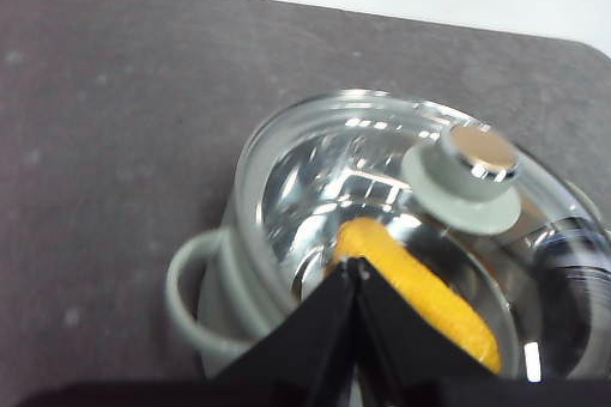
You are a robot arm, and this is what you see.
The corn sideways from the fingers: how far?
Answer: 4.0 centimetres right
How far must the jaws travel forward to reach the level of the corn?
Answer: roughly 17.9 centimetres
